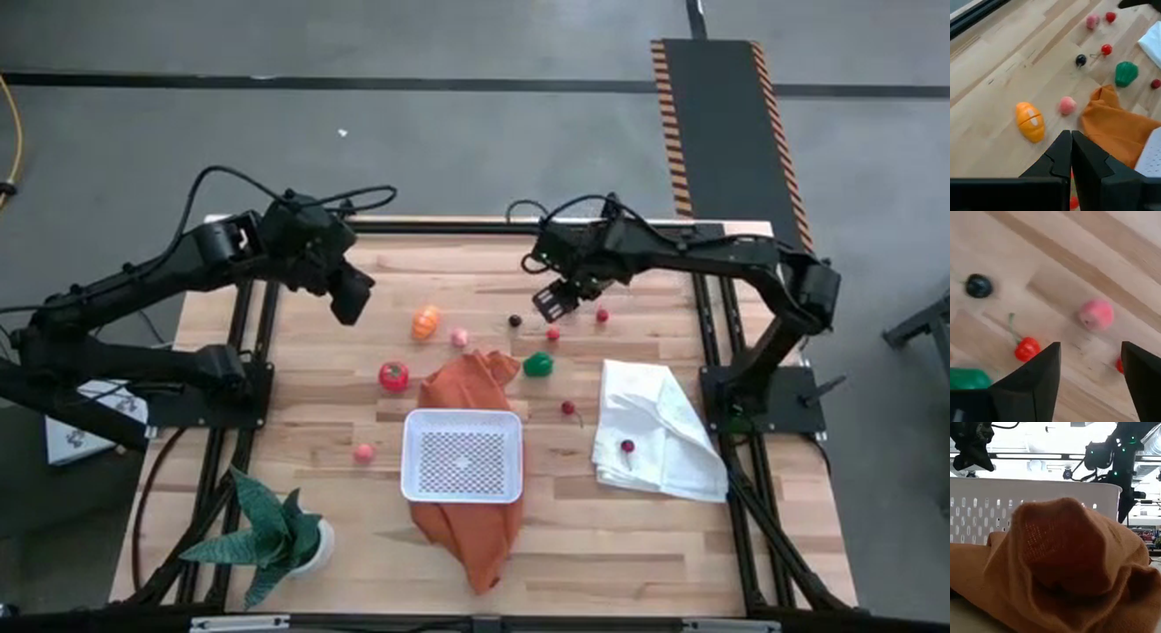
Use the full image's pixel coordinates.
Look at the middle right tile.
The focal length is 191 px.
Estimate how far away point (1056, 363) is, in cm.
8.8
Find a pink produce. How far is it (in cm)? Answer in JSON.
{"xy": [1096, 313], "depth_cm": 20.1}
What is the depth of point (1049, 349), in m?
0.09
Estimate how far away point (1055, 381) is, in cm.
8.7
